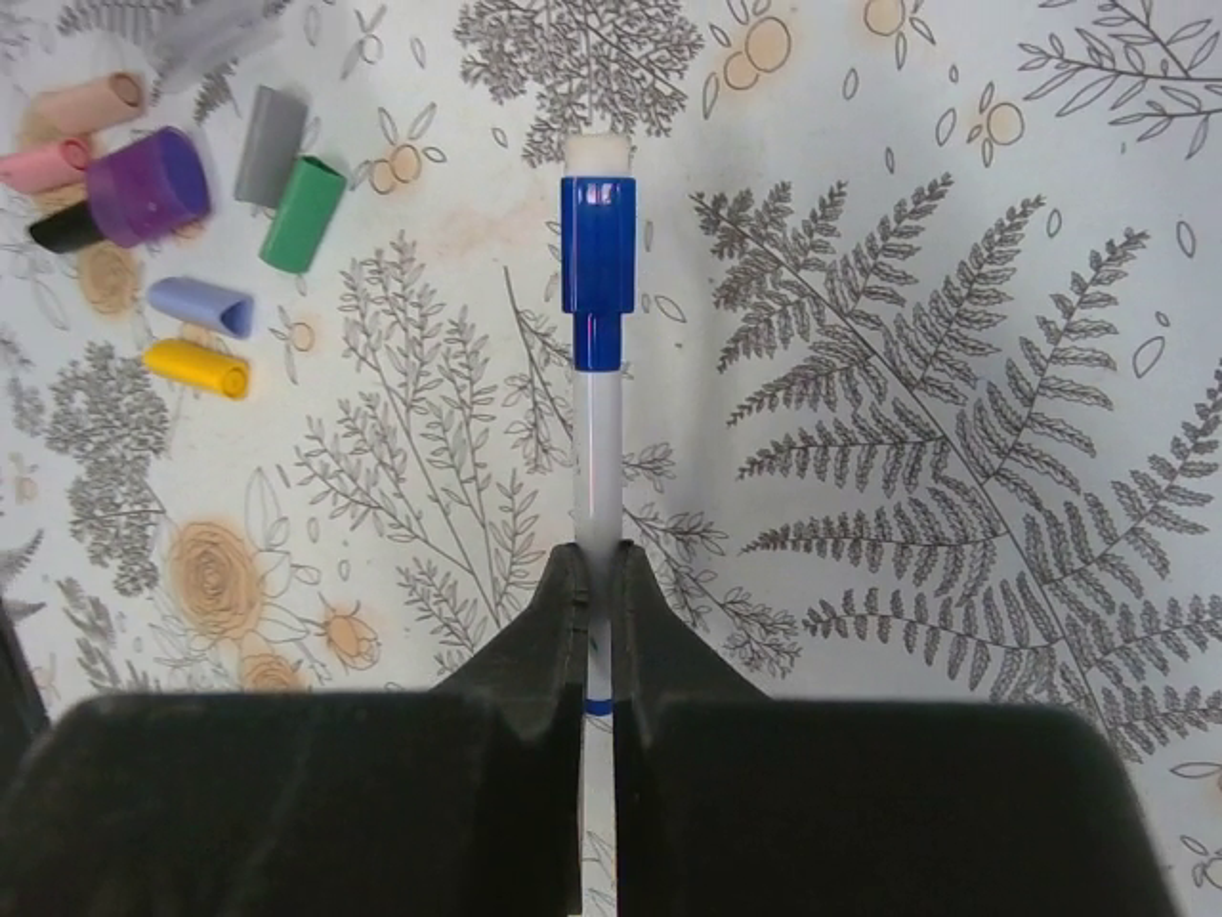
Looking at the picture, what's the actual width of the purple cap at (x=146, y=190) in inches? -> 1.4
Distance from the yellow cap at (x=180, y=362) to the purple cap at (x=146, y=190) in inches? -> 1.9
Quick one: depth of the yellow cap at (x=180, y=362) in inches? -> 8.7
